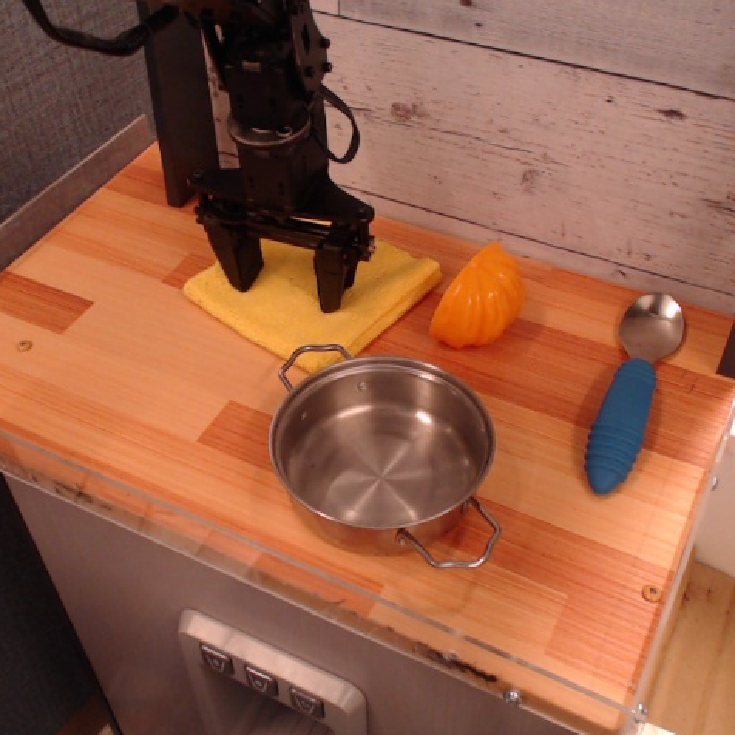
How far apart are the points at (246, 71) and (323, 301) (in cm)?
13.2
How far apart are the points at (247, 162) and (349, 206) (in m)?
0.055
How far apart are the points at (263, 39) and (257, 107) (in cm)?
3.1
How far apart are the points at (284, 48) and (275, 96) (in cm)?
2.2
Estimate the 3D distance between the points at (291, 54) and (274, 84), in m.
0.016
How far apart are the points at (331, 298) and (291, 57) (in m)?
0.129
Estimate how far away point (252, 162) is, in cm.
46.2
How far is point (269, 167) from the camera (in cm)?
46.0
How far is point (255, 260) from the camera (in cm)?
53.8
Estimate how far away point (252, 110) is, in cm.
44.0
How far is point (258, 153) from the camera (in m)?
0.456
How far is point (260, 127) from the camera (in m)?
0.445
